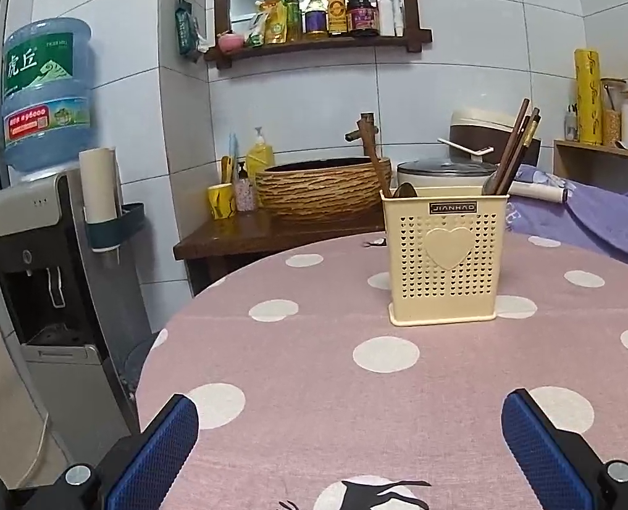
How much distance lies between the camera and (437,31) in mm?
1144

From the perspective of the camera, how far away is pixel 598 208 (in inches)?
30.02

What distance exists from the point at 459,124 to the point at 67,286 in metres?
1.186

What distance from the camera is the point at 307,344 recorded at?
1.403 feet

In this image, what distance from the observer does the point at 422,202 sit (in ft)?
1.274

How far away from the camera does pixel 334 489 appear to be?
0.230m

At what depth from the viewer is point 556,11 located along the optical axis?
1.052m

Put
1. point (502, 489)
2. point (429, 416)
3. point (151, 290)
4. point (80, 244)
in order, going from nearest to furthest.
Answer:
point (502, 489) < point (429, 416) < point (80, 244) < point (151, 290)

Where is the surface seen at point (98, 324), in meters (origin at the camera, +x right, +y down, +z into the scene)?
(-0.537, 0.159, 0.818)

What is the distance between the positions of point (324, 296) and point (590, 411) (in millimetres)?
386

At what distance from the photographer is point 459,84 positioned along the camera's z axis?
1.201 m

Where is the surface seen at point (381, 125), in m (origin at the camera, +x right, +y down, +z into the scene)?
(0.229, -0.461, 1.270)

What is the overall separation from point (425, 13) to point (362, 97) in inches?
16.11

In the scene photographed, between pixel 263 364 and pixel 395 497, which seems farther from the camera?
pixel 263 364

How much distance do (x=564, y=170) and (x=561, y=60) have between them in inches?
18.18

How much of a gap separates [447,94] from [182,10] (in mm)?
937

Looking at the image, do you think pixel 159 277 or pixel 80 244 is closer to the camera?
pixel 80 244

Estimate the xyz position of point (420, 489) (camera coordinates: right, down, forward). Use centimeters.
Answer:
(7.1, 16.2, 21.7)

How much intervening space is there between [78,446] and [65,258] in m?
0.624

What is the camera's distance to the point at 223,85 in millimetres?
1252

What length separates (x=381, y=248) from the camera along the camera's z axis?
73.6 centimetres

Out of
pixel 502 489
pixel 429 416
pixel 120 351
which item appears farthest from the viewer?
pixel 120 351

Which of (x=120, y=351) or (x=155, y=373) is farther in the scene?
(x=120, y=351)
